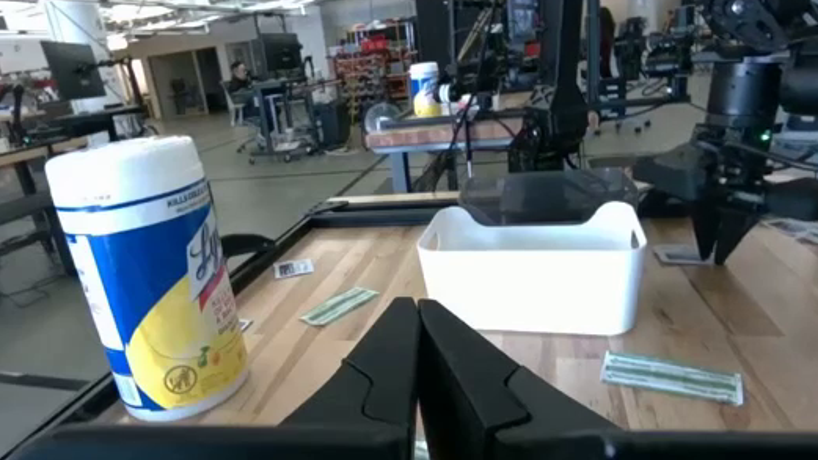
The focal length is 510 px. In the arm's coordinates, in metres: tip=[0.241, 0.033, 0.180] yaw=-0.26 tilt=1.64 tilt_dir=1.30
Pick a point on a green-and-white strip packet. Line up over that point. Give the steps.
Green-and-white strip packet: at (644, 372)
Going straight down, the gripper lands: below the picture
Error right in the picture ~ 0.169 m
Error up in the picture ~ 0.235 m
Picture right, in the arm's axes = (cos(yaw), sin(yaw)) = (cos(-0.26), sin(-0.26)) = (0.966, -0.257)
Picture up, in the arm's axes = (-sin(yaw), cos(yaw)) = (0.257, 0.966)
Move = error right * picture right + error up * picture up = 0.169 * (0.966, -0.257) + 0.235 * (0.257, 0.966) = (0.224, 0.184) m
New position = tip + move = (0.241, 0.033) + (0.224, 0.184) = (0.465, 0.217) m
Distance to move = sqrt(0.224**2 + 0.184**2) = 0.290 m
Already lined up (within 0.02 m)? 0.290 >= 0.02, so no
